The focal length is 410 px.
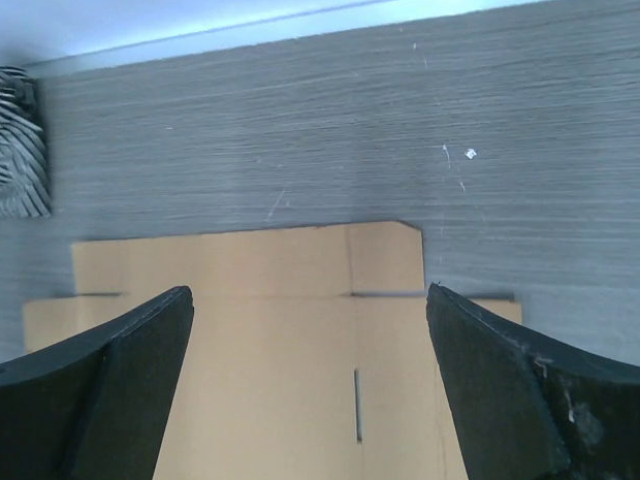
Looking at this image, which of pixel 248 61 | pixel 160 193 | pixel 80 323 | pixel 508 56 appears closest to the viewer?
pixel 508 56

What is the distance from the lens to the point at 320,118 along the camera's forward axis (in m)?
0.346

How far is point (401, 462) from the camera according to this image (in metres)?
0.320

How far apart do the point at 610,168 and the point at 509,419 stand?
10.13 inches

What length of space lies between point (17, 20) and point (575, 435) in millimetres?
515

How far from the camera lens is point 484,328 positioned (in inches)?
3.93

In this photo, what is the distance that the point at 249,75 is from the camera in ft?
1.214

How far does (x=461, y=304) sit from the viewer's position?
12.0 cm

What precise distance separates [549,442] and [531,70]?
290mm

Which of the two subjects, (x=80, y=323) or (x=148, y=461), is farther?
(x=80, y=323)

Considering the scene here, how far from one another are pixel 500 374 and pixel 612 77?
277 millimetres

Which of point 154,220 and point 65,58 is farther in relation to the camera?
point 65,58

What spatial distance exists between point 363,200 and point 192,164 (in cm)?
17.5

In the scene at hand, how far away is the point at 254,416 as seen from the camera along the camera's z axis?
0.366 meters

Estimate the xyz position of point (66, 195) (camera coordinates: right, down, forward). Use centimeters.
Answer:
(-28.8, -5.1, 45.1)

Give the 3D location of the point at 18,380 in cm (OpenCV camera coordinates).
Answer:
(-4.9, 2.3, 6.4)

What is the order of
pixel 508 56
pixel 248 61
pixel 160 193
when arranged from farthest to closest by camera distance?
pixel 160 193 → pixel 248 61 → pixel 508 56

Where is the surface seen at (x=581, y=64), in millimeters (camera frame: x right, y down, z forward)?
(180, -120, 280)

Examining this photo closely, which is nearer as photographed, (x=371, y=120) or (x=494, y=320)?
(x=494, y=320)

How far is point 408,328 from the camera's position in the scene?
0.319m

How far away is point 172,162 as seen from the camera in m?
0.400

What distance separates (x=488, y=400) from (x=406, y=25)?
307 millimetres

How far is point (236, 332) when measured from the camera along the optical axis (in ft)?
1.223
